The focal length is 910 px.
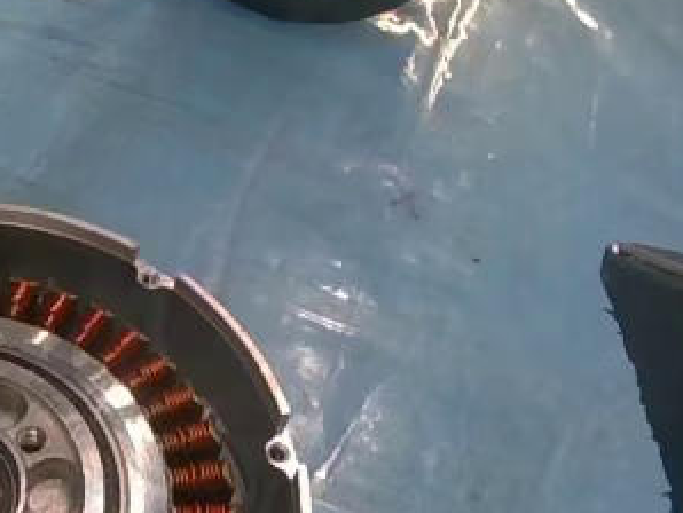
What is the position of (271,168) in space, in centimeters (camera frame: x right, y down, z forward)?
(-1.6, -2.1, 21.1)

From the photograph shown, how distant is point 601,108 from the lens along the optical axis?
262 millimetres

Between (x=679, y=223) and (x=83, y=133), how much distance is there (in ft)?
0.48

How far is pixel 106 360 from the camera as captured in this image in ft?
0.42

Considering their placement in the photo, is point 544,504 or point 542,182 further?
point 542,182

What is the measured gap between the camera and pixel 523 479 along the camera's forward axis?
0.559 feet

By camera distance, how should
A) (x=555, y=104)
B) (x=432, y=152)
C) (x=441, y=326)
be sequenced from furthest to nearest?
(x=555, y=104) > (x=432, y=152) > (x=441, y=326)

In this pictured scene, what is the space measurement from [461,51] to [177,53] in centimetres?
8.4

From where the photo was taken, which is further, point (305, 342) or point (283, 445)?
point (305, 342)

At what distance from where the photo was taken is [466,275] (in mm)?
203

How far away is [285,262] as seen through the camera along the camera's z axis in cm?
19.2

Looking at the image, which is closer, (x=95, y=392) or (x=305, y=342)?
(x=95, y=392)

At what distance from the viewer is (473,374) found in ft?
0.60

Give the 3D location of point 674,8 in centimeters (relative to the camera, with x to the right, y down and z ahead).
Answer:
(11.0, -8.4, 31.5)

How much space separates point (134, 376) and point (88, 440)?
0.01 metres

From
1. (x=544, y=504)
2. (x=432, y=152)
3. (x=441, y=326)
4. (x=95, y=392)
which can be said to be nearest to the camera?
(x=95, y=392)

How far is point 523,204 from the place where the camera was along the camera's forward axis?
0.22 m

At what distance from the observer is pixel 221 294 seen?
0.18m

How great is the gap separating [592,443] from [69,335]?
4.02 inches

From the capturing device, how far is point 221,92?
227 mm

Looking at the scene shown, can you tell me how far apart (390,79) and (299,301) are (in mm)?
88

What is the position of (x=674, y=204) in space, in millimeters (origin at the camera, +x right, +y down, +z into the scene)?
(82, -13, 239)

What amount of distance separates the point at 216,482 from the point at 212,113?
12.0 cm
